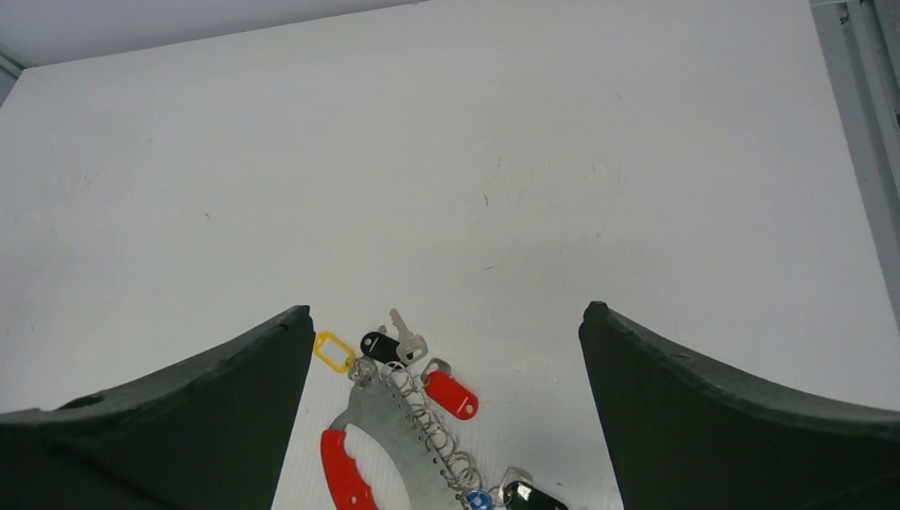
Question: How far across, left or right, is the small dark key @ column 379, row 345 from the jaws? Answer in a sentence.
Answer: Compared with the fingertips, the small dark key @ column 379, row 345 sits off to the side by 6.1 cm to the left.

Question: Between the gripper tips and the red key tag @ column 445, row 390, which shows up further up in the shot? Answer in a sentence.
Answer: In the shot, the gripper tips appear further up.

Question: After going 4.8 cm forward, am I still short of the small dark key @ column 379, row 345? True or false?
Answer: true

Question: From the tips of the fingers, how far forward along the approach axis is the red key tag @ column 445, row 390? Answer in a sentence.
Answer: The approach-axis offset between the TCP and the red key tag @ column 445, row 390 is 7.2 cm.

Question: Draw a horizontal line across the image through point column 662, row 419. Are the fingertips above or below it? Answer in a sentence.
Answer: The fingertips appear above point column 662, row 419 in the image.

